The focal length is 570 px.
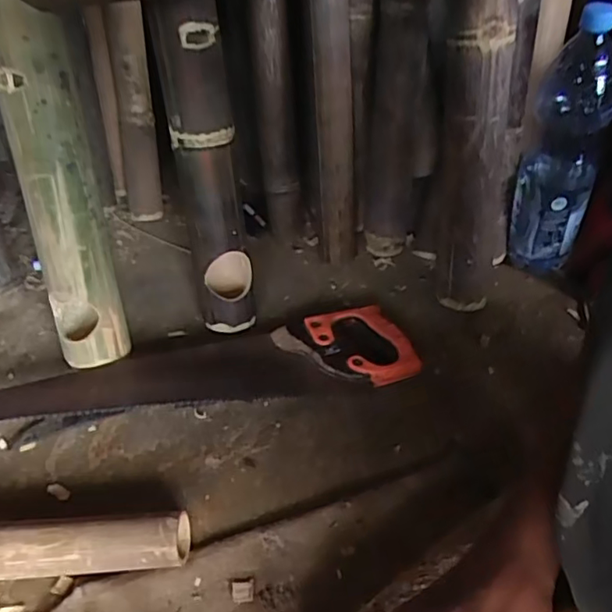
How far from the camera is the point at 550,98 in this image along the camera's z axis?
2.175ft

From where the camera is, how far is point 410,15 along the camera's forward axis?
2.105ft

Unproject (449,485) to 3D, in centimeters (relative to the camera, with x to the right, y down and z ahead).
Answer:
(14.3, 17.9, 56.8)

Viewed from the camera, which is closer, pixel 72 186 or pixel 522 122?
pixel 72 186

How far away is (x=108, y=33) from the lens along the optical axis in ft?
2.332

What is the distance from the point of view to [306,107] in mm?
803

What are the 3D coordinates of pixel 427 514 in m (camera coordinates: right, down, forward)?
(0.118, 0.202, 0.551)

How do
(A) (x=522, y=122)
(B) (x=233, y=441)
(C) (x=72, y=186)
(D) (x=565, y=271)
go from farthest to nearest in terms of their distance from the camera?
(D) (x=565, y=271) > (A) (x=522, y=122) > (B) (x=233, y=441) > (C) (x=72, y=186)

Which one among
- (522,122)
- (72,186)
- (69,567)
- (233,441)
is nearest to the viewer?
(69,567)

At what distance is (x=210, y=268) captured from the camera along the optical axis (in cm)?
66.7

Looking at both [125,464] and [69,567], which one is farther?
[125,464]

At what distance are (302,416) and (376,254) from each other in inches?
10.81

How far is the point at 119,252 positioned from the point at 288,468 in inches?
16.41

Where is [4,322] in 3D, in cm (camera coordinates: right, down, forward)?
(-38.2, 2.0, 73.8)

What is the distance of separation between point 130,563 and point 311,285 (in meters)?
0.398

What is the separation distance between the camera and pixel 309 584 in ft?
1.698

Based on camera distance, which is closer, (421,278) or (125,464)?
(125,464)

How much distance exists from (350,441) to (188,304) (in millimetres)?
284

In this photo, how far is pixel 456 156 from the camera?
2.062 ft

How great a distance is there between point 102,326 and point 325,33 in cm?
41.0

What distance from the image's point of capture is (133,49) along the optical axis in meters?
0.729

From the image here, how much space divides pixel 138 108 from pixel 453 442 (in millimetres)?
597

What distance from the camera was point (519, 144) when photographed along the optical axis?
70.5 cm
